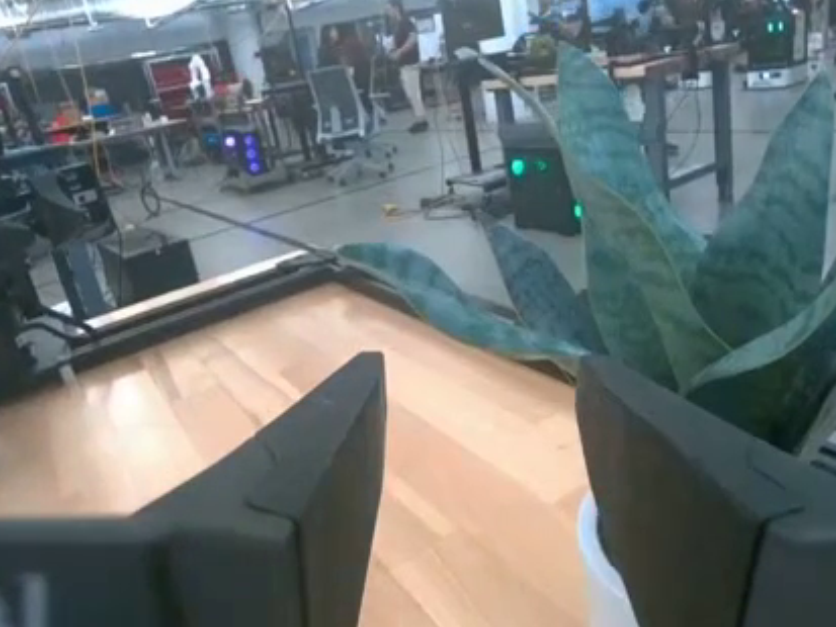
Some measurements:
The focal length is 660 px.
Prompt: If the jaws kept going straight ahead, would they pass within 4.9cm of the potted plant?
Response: No.

